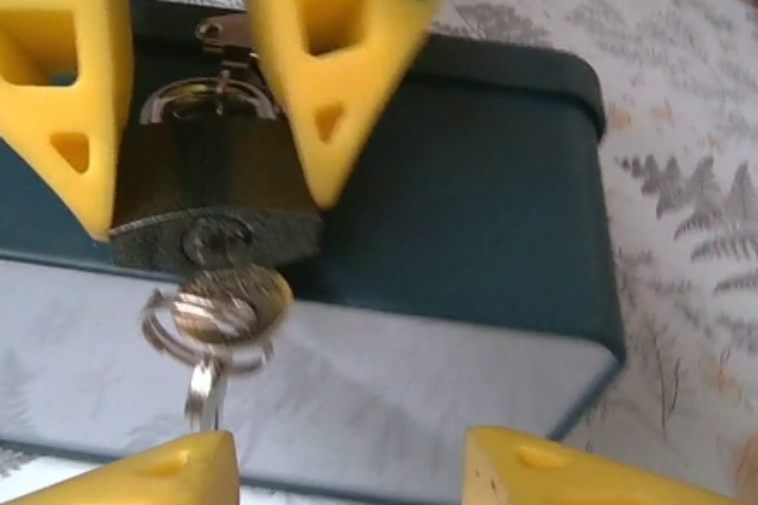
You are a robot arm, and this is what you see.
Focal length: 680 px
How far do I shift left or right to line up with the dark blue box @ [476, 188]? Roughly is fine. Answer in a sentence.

In the left-right direction, the dark blue box @ [476, 188] is displaced from the claw by 3 cm right.

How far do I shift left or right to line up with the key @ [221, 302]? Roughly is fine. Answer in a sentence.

In the left-right direction, the key @ [221, 302] is displaced from the claw by 2 cm left.

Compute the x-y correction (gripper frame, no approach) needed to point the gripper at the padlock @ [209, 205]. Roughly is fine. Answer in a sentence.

The sideways and vertical offset from the gripper's axis to the padlock @ [209, 205] is 2 cm left and 3 cm up.

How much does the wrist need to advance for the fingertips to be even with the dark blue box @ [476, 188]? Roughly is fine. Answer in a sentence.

Projected onto the approach axis, the distance from the fingertips to the dark blue box @ [476, 188] comes to 6 cm.

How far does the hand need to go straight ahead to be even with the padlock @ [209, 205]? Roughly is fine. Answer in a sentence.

Depth-wise, along the approach, the padlock @ [209, 205] lies in front of the fingers by 2 cm.

